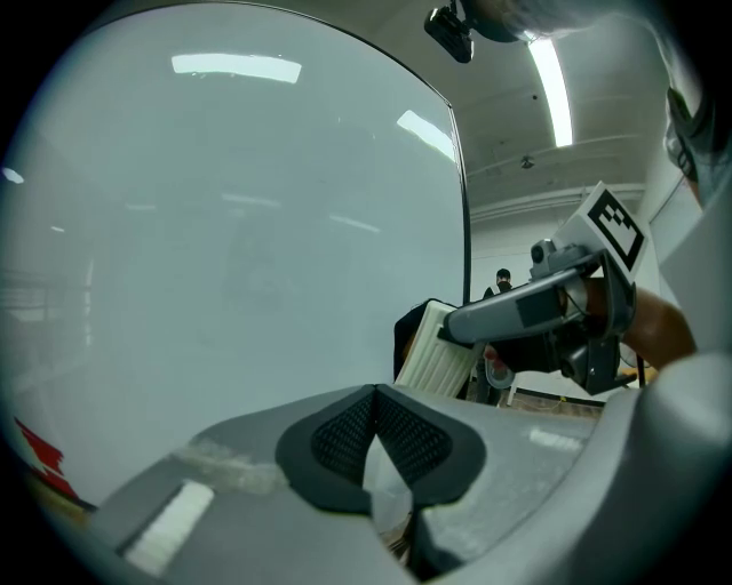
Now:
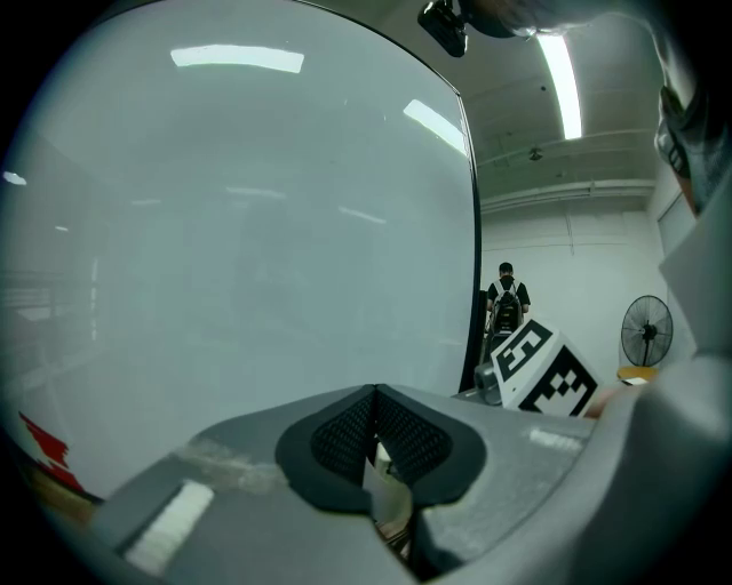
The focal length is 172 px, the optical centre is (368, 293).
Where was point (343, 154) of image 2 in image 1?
[336, 164]
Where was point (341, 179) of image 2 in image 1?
[334, 189]
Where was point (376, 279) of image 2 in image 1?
[367, 287]
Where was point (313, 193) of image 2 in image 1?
[306, 202]
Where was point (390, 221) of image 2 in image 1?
[381, 230]
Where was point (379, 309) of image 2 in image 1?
[369, 316]
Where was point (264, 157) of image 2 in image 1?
[259, 165]
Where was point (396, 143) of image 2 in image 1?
[388, 153]
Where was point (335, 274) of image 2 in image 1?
[326, 282]
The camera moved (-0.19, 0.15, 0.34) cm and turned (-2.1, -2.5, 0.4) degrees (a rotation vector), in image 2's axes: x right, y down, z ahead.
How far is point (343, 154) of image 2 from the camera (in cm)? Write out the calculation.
Same point in image 1: (336, 164)
Lens distortion: too large to triangulate
Estimated depth ~ 15.2 cm
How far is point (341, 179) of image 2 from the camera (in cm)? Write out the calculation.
Same point in image 1: (334, 189)
Lens distortion: too large to triangulate
Estimated depth ~ 15.2 cm
